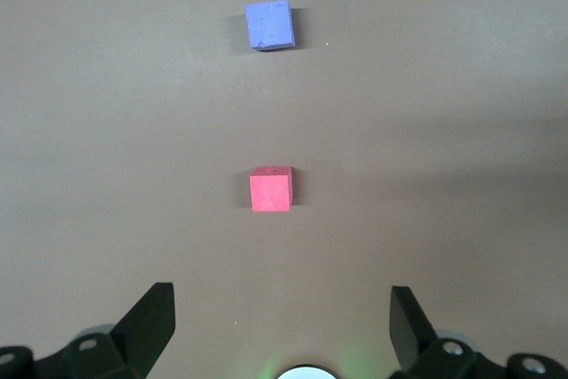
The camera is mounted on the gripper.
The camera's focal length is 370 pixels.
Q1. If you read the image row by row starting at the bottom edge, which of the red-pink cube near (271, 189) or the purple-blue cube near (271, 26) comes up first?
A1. The red-pink cube.

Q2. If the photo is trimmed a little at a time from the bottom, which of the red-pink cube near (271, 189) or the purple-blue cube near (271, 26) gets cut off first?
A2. The red-pink cube.

